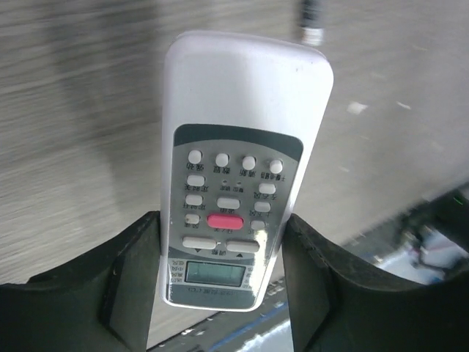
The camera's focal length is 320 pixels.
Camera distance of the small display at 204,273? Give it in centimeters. 14.0
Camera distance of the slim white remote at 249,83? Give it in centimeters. 9.5
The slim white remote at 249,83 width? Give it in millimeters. 51
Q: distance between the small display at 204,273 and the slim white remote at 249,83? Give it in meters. 0.085
